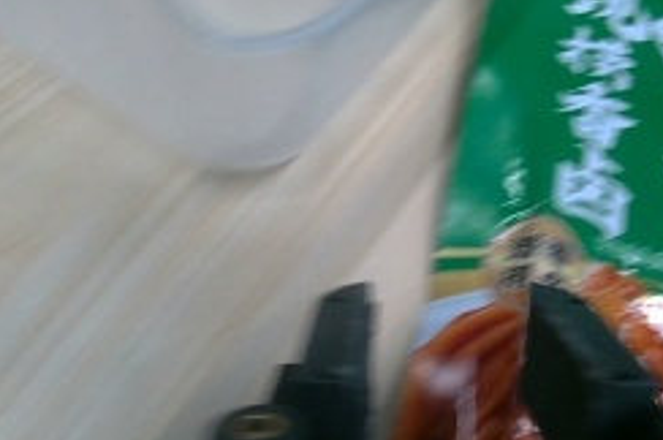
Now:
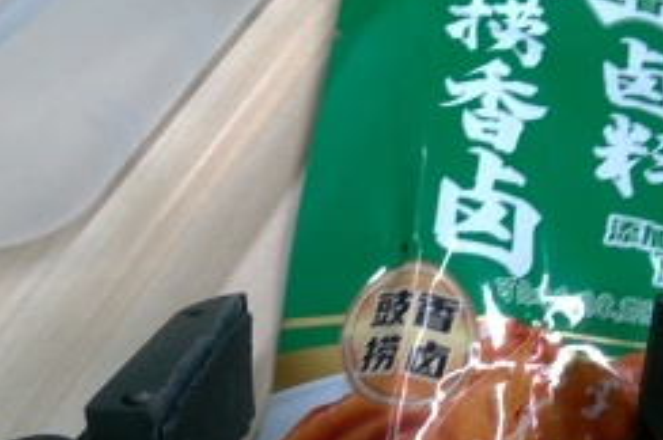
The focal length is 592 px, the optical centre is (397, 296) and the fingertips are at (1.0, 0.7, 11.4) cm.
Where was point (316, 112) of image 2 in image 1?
[459, 106]
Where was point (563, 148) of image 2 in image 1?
[643, 152]
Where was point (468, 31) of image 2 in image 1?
[572, 60]
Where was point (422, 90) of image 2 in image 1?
[543, 98]
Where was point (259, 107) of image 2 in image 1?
[414, 97]
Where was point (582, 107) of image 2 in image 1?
[656, 125]
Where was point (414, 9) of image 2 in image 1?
[538, 37]
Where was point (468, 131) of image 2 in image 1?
[573, 132]
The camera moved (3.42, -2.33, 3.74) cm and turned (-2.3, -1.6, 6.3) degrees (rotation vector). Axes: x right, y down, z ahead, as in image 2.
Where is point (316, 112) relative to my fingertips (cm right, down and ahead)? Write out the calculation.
Same point in image 1: (459, 106)
Lens distortion: small
Corrected for the turn = (459, 106) rotated by (2.3, 1.6, -6.3) degrees = (454, 72)
Parallax in x = 454 - 316 = 138 px
Pixels from centre = 454 - 397 = 57 px
Depth = (focal length * move right - pixels from centre * move ahead) / parallax = (592 * 3.42 - 57 * 3.74) / 138 = (2024.64 - 213.18) / 138 = 1811.46 / 138 = 13.1 cm
Right of the camera = (x - centre x) * depth / focal length = (316 - 397) * 13.1 / 592 = -1.8 cm
Down from the camera = (y - centre y) * depth / focal length = (112 - 296) * 13.1 / 592 = -4.1 cm
Offset = (right, down, depth) - fingertips = (-1.8, -4.1, 13.1) - (1.0, 0.7, 11.4) = (-2.8, -4.8, 1.7) cm
Between the fingers? no
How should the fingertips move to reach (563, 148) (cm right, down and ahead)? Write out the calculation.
Same point in image 1: (643, 152)
Lens distortion: small
Corrected for the turn = (643, 152) rotated by (2.3, 1.6, -6.3) degrees = (646, 97)
Parallax in x = 646 - 563 = 83 px
Pixels from centre = 646 - 397 = 249 px
Depth = (focal length * move right - pixels from centre * move ahead) / parallax = (592 * 3.42 - 249 * 3.74) / 83 = (2024.64 - 931.26) / 83 = 1093.38 / 83 = 13.2 cm
Right of the camera = (x - centre x) * depth / focal length = (563 - 397) * 13.2 / 592 = 3.7 cm
Down from the camera = (y - centre y) * depth / focal length = (148 - 296) * 13.2 / 592 = -3.3 cm
Offset = (right, down, depth) - fingertips = (3.7, -3.3, 13.2) - (1.0, 0.7, 11.4) = (2.7, -4.0, 1.8) cm
Between the fingers? no
